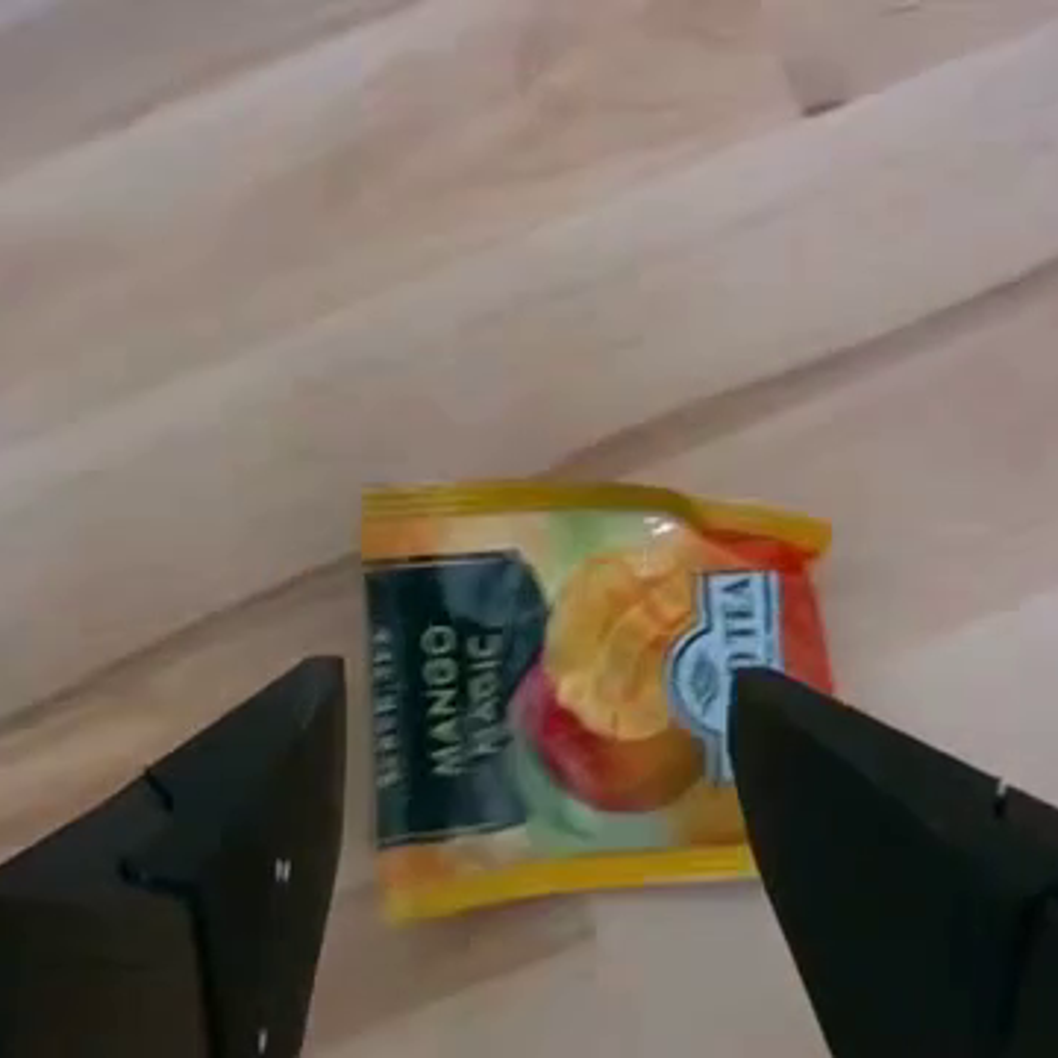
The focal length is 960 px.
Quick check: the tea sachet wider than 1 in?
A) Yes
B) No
A
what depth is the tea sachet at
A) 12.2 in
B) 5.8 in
B
